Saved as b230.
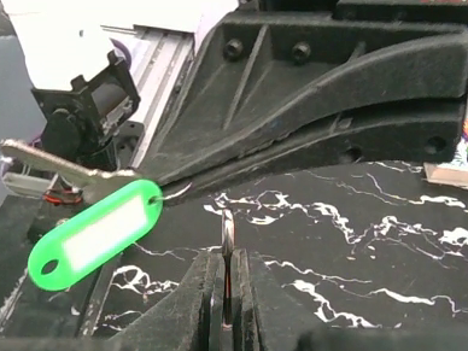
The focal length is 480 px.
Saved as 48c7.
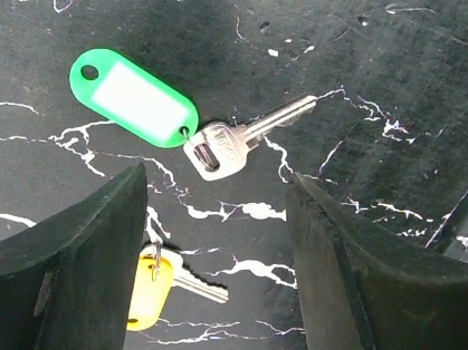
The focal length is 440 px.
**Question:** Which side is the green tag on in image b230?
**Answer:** left

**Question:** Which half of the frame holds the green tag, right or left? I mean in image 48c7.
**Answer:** left

